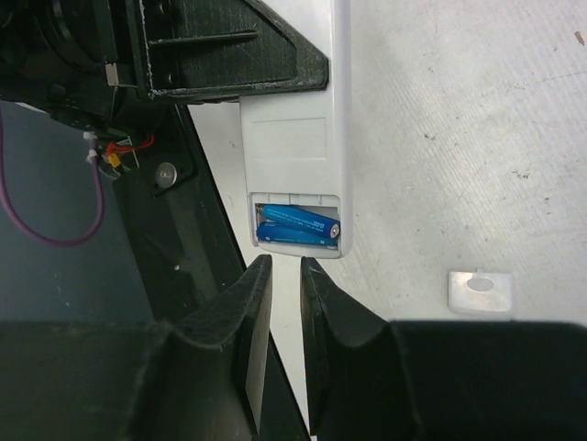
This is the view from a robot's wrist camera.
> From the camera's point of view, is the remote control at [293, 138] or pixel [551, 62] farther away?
Pixel [551, 62]
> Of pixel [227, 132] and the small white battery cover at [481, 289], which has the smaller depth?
The small white battery cover at [481, 289]
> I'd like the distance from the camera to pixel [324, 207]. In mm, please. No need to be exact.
Approximately 168 millimeters
